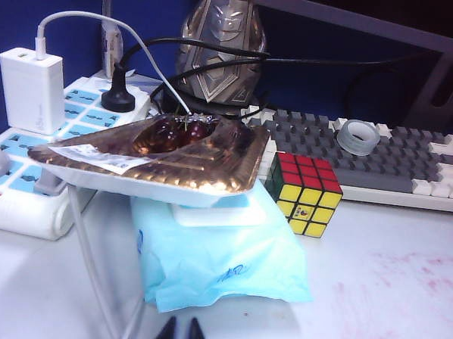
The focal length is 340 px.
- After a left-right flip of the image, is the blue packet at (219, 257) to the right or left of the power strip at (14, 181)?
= left
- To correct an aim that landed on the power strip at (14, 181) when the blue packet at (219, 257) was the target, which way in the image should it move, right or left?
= right
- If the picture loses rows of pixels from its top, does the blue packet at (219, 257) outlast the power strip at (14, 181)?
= yes
